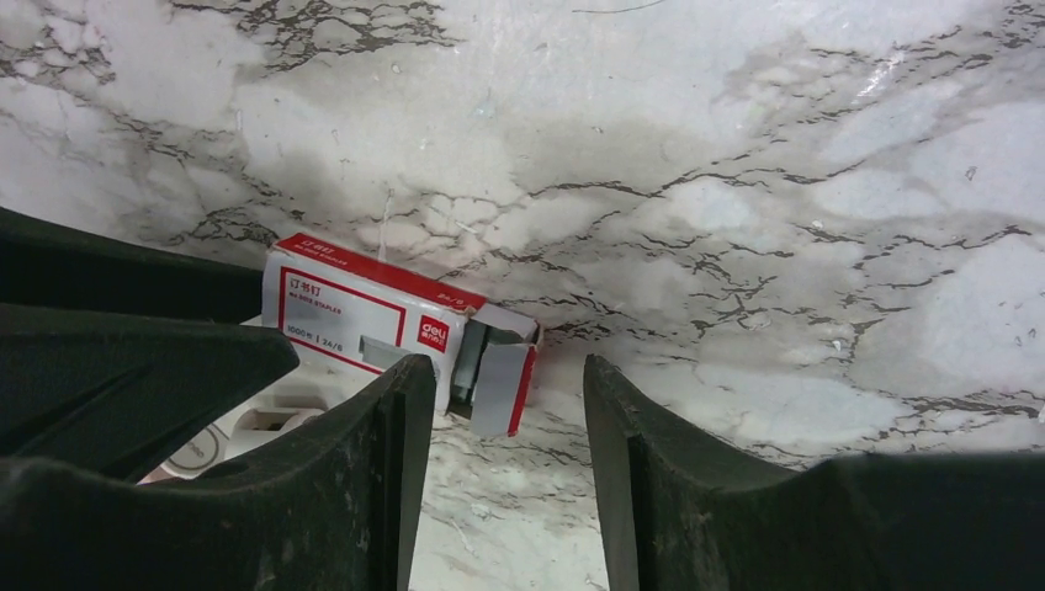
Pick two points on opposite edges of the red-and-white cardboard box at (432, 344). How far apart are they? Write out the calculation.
Physical span ≈ 9.1 cm
Edge pixels: (264, 272), (528, 386)
Span in pixels = √((528 − 264)² + (386 − 272)²) = 288 px
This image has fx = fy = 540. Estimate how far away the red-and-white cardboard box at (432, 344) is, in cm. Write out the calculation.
Distance from the camera = focal length × physical span / span in pixels = 540 × 9.1 / 288 = 17.1 cm
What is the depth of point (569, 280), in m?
0.16
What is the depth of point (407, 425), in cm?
12.0
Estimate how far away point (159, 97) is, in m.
0.18
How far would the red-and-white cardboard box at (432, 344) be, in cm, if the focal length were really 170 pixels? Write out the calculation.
Distance from the camera = focal length × physical span / span in pixels = 170 × 9.1 / 288 = 5.4 cm
